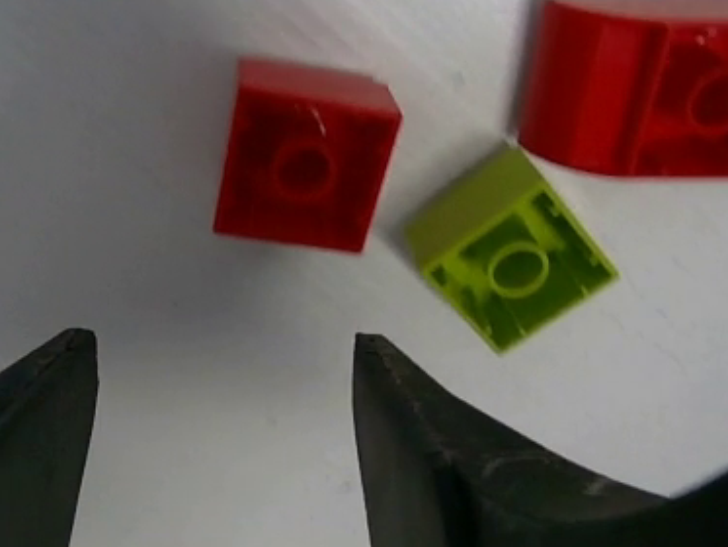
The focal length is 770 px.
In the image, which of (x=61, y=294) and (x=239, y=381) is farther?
(x=239, y=381)

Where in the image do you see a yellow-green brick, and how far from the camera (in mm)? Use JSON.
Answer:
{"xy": [510, 245], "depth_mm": 169}

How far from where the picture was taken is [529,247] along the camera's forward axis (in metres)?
0.17

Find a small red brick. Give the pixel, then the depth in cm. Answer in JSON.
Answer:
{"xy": [307, 155], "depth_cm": 15.4}

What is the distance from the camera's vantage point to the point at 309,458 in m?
0.22

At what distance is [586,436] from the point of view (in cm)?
23.3

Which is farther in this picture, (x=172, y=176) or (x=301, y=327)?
(x=301, y=327)

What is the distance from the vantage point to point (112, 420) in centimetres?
20.6

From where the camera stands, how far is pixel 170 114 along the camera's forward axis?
163 mm

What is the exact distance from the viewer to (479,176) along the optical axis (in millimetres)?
176

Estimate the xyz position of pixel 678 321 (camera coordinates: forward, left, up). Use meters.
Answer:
(0.214, -0.081, -0.012)

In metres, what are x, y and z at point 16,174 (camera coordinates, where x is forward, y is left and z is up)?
(0.164, 0.078, 0.022)

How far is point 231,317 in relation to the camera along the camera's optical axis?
0.19 meters

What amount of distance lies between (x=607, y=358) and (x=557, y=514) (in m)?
0.16

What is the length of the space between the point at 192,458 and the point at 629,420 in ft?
0.41

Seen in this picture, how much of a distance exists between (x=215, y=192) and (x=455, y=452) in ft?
0.34

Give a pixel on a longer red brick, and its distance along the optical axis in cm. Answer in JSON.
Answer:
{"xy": [693, 84], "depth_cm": 15.6}

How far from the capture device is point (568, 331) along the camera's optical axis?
0.21 metres

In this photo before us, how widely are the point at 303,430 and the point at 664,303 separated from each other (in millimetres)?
101

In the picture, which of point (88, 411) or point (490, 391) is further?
point (490, 391)
